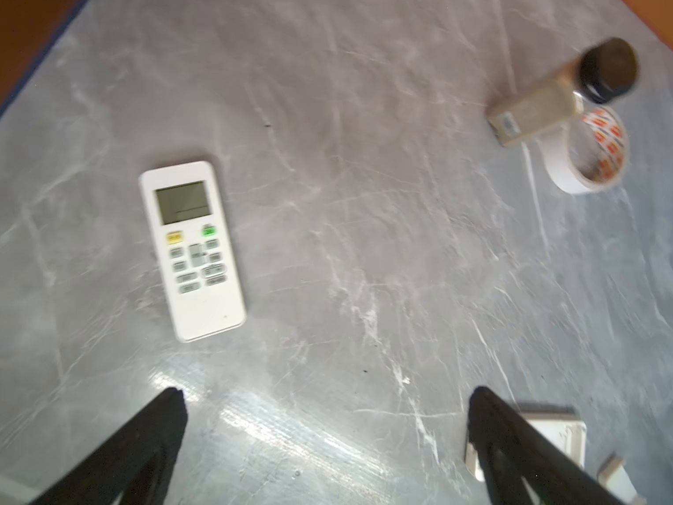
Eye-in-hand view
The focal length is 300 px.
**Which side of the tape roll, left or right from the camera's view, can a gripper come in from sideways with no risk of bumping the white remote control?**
right

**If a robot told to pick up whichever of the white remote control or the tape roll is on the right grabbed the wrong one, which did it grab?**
the white remote control

